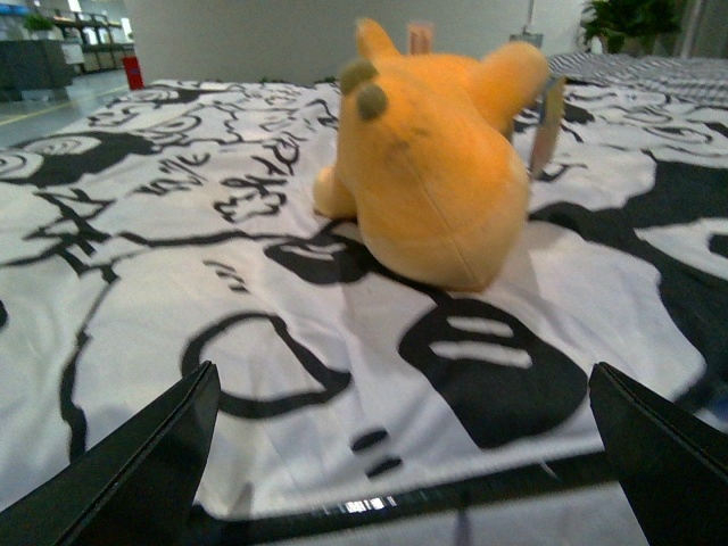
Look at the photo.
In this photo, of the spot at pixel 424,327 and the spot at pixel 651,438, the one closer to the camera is the spot at pixel 651,438.
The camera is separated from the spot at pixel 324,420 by 19.1 cm.
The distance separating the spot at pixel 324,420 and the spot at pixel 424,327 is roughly 7.2 cm.
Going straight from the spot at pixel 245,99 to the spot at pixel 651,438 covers 102.3 cm.
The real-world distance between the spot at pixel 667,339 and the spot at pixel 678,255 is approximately 10.1 cm.
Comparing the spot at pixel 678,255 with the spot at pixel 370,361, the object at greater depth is the spot at pixel 678,255.
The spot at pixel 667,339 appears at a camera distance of 21.7 cm.
